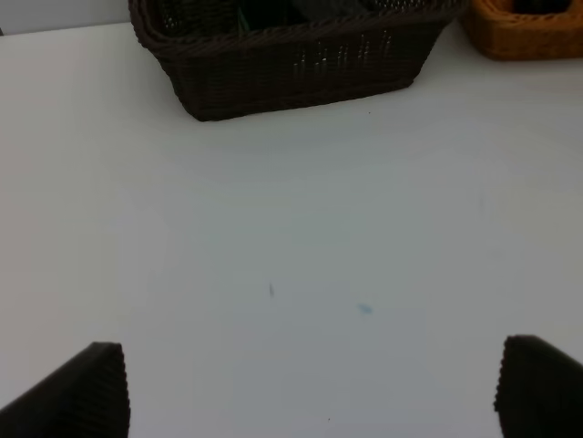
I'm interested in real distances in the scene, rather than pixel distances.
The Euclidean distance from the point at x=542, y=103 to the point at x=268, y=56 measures 299 millimeters.
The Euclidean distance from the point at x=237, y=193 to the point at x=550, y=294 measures 271 millimeters.
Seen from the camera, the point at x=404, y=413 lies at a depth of 377 millimeters.
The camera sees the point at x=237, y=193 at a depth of 491 millimeters.
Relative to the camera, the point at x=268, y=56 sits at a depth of 484 millimeters.
